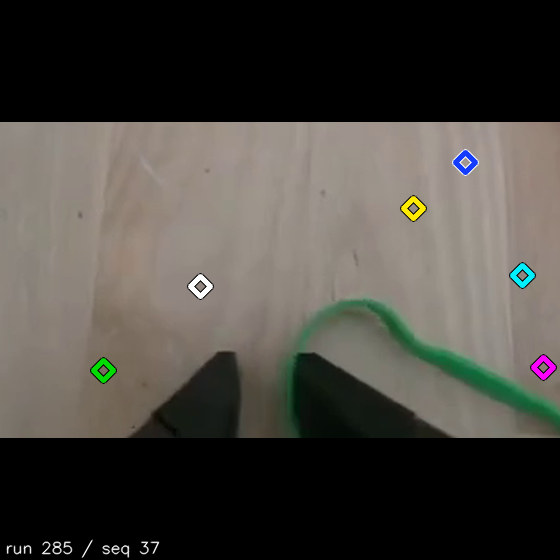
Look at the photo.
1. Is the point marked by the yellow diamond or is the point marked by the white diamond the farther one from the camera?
the point marked by the yellow diamond
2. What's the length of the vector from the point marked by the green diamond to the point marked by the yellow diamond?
about 7.2 cm
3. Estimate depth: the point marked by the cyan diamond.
about 11.9 cm
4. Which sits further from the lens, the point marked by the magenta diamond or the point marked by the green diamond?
the point marked by the magenta diamond
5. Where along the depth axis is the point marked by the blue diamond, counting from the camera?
about 12.0 cm
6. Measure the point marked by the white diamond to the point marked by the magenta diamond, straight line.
about 7.5 cm
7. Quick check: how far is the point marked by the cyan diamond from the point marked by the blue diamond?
about 2.8 cm
